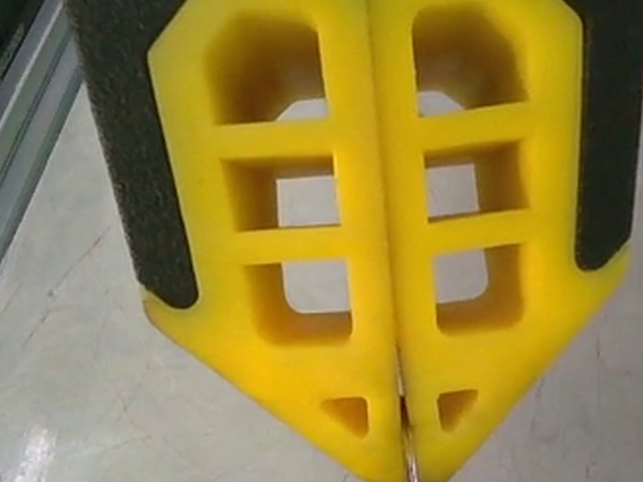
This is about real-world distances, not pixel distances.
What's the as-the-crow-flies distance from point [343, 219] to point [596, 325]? 265 millimeters
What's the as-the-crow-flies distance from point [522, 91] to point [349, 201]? 20 millimeters
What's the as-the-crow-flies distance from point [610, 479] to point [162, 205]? 250 millimeters
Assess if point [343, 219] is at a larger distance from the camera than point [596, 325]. no
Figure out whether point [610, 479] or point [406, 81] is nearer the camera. point [406, 81]
